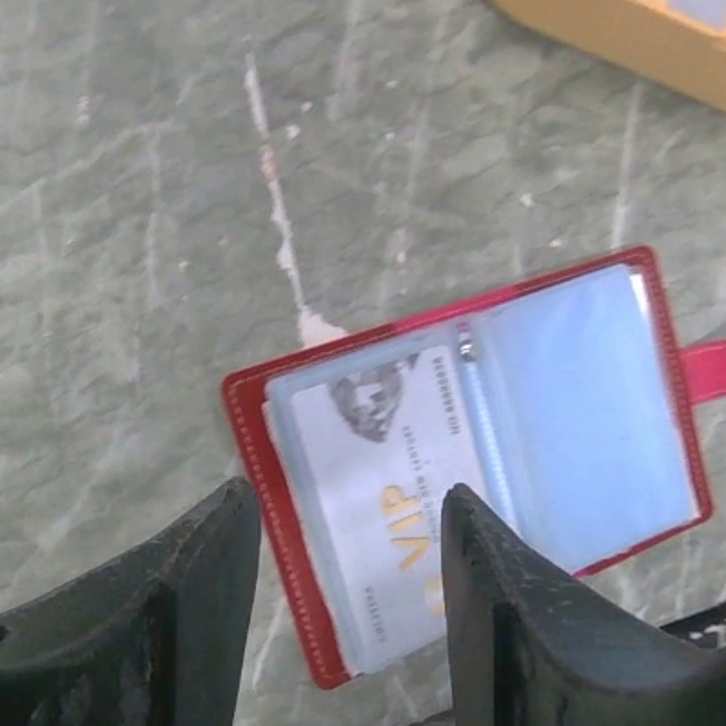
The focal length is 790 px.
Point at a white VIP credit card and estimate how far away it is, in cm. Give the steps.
Pixel: (380, 421)
Endpoints: (364, 369), (423, 644)
Span in the image = sqrt((423 - 364)^2 + (644 - 369)^2) = 281 px
Physical span: about 8.8 cm
Distance = focal length * physical span / span in the image = 790 * 8.8 / 281 = 24.7 cm
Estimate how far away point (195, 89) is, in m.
0.225
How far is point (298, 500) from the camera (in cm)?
23.3
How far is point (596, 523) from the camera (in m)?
0.267
